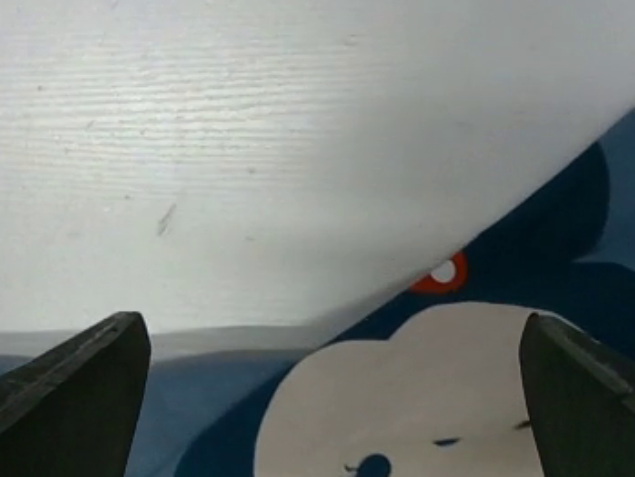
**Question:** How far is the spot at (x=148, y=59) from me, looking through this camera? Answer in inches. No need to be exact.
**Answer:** Roughly 10 inches.

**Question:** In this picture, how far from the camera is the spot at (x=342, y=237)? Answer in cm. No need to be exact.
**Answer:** Close to 27 centimeters.

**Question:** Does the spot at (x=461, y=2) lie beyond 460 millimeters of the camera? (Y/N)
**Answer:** N

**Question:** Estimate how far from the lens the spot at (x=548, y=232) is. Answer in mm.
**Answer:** It's 263 millimeters away.

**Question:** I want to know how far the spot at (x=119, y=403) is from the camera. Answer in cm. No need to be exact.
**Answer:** Maybe 13 centimeters.

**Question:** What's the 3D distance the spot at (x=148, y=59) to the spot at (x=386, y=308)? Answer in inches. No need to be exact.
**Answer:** Roughly 5 inches.

